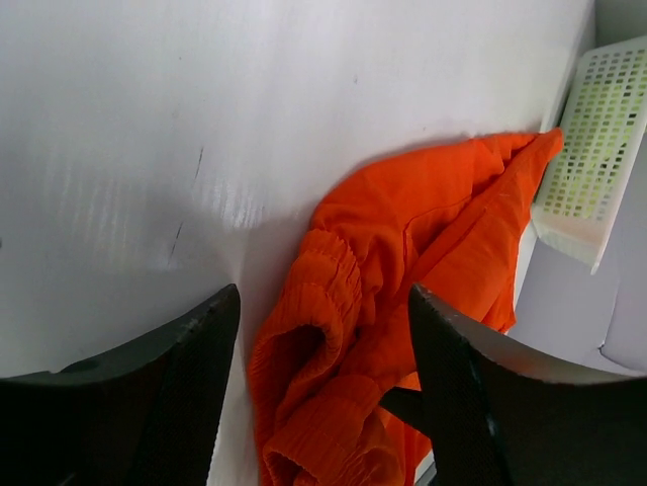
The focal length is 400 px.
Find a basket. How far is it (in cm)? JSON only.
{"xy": [603, 124], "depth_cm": 54.7}
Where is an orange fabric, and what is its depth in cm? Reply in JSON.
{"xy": [437, 217], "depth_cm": 26.9}
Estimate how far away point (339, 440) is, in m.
0.159
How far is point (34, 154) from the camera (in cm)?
8.9
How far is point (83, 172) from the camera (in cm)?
9.8
